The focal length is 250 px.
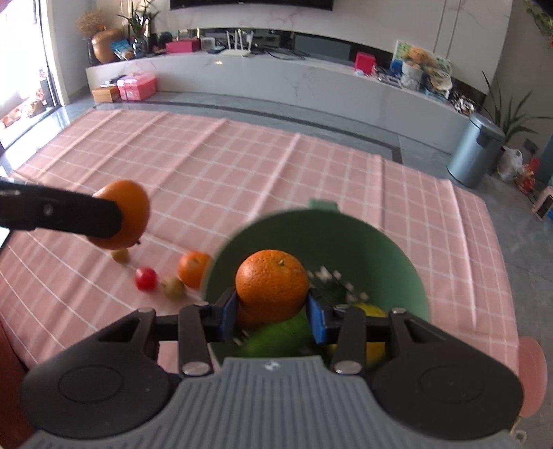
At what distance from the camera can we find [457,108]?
3.932 ft

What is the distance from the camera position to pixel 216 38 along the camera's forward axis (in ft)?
5.020

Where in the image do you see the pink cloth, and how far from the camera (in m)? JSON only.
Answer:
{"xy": [242, 180], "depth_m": 0.406}

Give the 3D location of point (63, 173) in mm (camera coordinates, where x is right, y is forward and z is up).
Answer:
(-450, 408, 127)

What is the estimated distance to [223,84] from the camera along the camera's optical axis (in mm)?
1577

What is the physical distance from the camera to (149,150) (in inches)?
17.93

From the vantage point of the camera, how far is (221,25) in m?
1.443

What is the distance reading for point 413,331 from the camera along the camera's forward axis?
80 mm

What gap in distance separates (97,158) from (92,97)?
2.324 metres

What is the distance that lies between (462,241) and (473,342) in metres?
0.181

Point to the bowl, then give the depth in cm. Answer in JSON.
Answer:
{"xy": [387, 263], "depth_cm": 24.5}

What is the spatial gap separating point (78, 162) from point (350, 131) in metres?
1.394

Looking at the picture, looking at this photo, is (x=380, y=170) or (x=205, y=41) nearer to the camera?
(x=380, y=170)

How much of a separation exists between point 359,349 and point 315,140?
1.605 feet

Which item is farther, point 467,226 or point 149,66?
point 149,66

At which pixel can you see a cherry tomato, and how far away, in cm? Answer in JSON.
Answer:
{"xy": [146, 279], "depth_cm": 26.1}

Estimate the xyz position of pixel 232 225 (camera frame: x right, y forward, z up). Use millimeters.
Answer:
(-55, 344, 10)

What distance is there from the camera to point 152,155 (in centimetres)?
44.4

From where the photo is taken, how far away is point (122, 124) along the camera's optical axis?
53.5 cm

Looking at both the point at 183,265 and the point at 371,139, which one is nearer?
the point at 183,265
